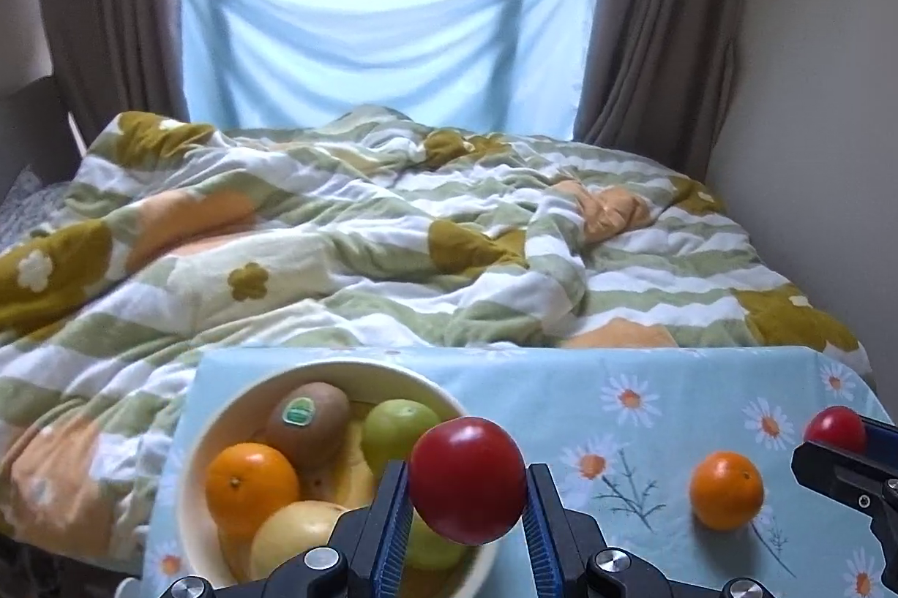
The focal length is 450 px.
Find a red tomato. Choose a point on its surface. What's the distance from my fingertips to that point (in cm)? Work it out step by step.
Where the fingertips would meet: pixel (465, 477), depth ~ 13.1 cm
Red tomato: pixel (469, 488), depth ~ 10.3 cm
Forward = object depth - fingertip depth = 10.3 - 13.1 = -2.8 cm
Right of the fingertips ~ 0.1 cm
Down from the fingertips ~ -0.4 cm
Straight-line distance = sqrt(forward**2 + right**2 + down**2) = sqrt((-2.8)**2 + 0.1**2 + (-0.4)**2) = 2.8 cm
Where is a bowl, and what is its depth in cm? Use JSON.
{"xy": [440, 594], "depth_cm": 22.2}
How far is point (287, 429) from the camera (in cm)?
25.8
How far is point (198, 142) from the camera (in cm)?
73.0
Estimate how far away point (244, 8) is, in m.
0.939
